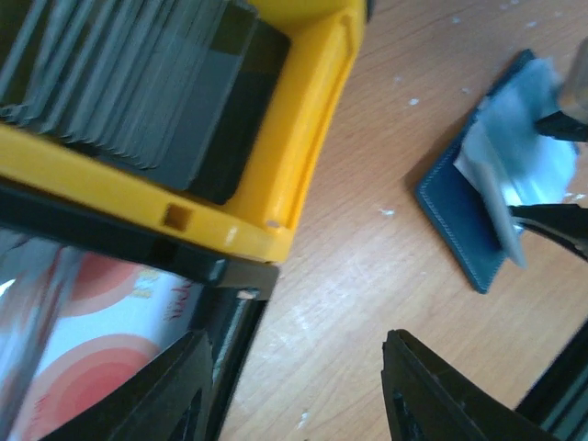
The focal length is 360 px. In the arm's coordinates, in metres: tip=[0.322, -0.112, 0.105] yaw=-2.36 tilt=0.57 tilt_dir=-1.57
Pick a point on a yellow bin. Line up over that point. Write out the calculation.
Yellow bin: pixel (127, 195)
Going straight down, the gripper lands at: (240, 304)
Error right in the image ≈ -0.040 m
Error up in the image ≈ 0.042 m
Image right, in the arm's axes = (cos(yaw), sin(yaw)) = (cos(-2.36), sin(-2.36)) = (-0.710, -0.704)
Image up, in the arm's axes = (-sin(yaw), cos(yaw)) = (0.704, -0.710)
Move = error right × image right + error up × image up = -0.040 × (-0.710, -0.704) + 0.042 × (0.704, -0.710) = (0.058, -0.002) m
New position = tip + move = (0.322, -0.112) + (0.058, -0.002) = (0.380, -0.114) m
Distance to move = √(0.058² + (-0.002)²) = 0.058 m
Lined up already (within 0.02 m)? 0.058 ≥ 0.02, so no
